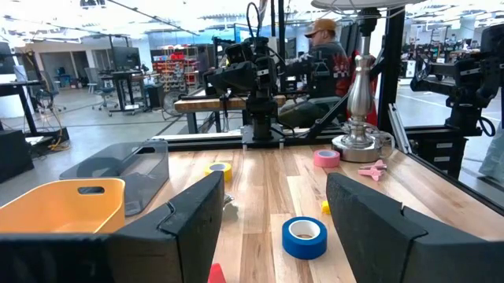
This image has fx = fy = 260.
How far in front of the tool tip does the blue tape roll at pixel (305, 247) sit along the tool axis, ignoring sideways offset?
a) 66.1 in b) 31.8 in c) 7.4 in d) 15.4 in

c)

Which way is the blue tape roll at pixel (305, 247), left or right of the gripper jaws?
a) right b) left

a)

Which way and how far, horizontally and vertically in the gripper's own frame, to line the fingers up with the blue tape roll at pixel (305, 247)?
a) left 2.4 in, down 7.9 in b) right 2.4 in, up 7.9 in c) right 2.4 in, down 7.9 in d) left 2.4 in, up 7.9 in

c)

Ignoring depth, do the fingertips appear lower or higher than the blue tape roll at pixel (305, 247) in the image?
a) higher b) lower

a)

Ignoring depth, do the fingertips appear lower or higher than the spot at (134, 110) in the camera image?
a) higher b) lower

b)

